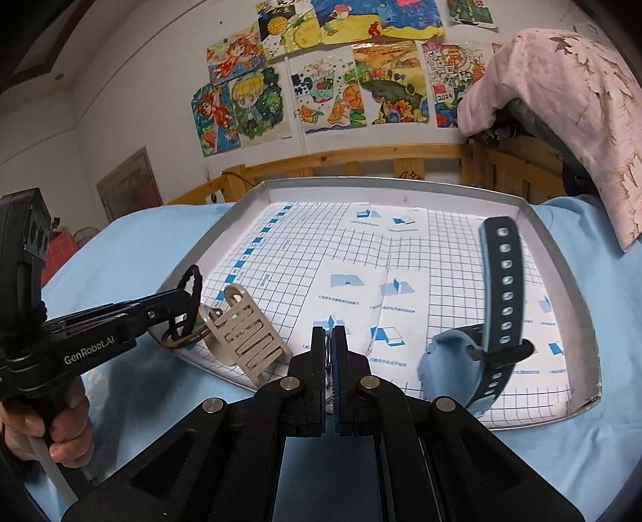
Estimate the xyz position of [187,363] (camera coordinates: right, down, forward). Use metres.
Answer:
(-0.113, 0.078, 0.175)

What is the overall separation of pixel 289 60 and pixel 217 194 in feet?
2.28

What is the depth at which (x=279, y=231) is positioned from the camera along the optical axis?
272 millimetres

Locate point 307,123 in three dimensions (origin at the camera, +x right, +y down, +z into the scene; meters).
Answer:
(-0.063, -0.609, 0.896)

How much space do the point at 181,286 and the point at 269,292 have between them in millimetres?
77

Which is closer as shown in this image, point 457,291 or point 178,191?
point 457,291

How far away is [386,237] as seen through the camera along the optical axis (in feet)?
0.79

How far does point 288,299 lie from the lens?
20.0 centimetres

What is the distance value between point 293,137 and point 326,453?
1.08 m

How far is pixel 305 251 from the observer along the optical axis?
24.0 centimetres

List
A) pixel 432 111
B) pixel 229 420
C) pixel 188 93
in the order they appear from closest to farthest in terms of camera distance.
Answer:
pixel 229 420, pixel 432 111, pixel 188 93

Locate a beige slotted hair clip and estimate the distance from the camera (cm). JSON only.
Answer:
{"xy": [246, 337], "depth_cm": 12.9}

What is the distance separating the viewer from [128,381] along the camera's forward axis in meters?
0.16

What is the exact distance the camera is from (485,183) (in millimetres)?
750

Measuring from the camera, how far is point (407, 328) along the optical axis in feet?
0.54

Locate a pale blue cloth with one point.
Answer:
[559,456]

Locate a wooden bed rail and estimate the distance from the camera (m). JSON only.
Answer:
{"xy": [353, 160], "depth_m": 0.900}

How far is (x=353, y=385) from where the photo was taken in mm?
81

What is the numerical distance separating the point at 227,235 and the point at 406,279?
202mm

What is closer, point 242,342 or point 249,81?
point 242,342
